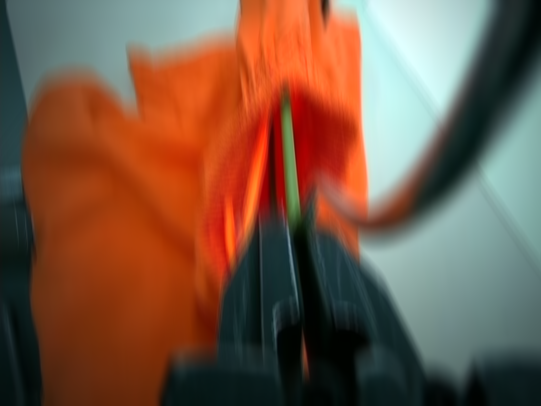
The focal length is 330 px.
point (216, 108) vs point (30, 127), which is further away point (216, 108)
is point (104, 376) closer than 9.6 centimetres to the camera no
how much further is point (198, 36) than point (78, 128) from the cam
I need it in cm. 10.4 centimetres
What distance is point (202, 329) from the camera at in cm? 20.2 centimetres
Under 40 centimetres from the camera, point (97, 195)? yes
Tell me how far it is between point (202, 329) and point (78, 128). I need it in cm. 15.3 centimetres
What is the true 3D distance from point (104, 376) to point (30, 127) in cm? 16.7 centimetres
